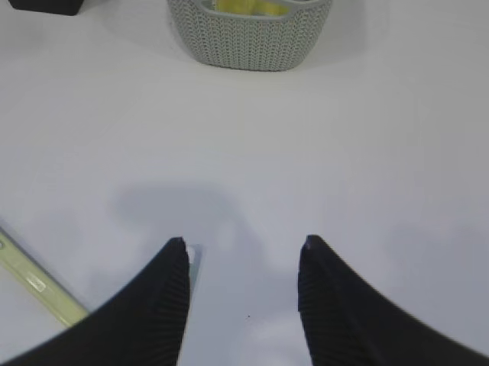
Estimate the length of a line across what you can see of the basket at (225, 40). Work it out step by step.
Actual size ~ 12.8 cm
Edges: (180, 35), (318, 35)
Apparent size = 318 - 180 = 138 px
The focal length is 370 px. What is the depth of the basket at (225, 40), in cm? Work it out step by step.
Depth = focal length * actual size / apparent size = 370 * 12.8 / 138 = 34.3 cm
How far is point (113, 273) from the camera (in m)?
0.282
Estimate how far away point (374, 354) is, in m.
0.062
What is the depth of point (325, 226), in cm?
30.2
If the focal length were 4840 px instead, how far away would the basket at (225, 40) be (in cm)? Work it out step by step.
Depth = focal length * actual size / apparent size = 4840 * 12.8 / 138 = 448.9 cm
